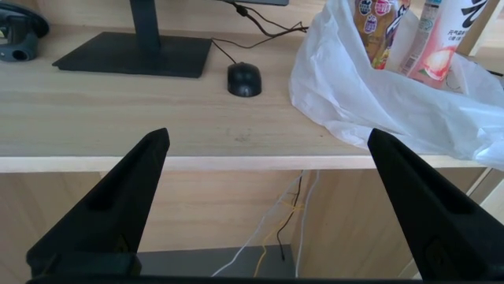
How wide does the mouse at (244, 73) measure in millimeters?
49

